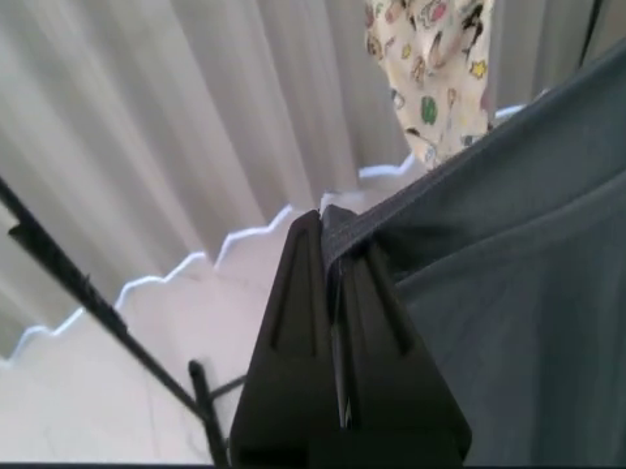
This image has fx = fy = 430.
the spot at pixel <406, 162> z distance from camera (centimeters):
163.3
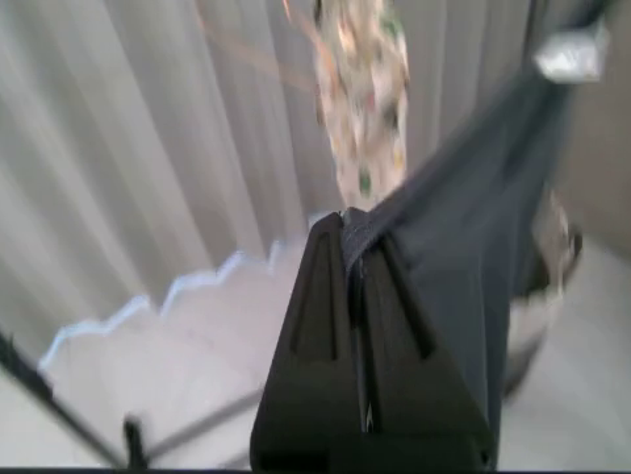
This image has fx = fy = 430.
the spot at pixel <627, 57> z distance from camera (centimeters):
122.8
